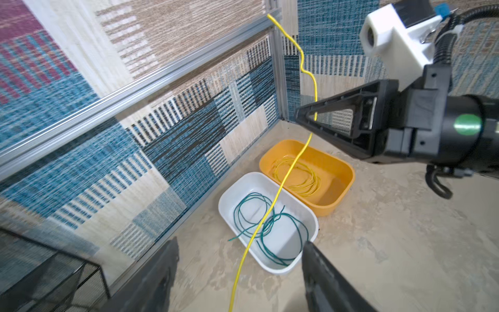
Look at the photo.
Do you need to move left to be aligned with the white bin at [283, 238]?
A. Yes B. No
B.
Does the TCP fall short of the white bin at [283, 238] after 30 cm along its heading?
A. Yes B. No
B.
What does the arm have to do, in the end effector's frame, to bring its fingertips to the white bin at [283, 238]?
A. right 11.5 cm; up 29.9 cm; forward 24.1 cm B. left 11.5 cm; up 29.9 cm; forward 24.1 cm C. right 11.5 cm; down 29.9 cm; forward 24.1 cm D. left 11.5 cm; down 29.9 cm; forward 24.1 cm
C.
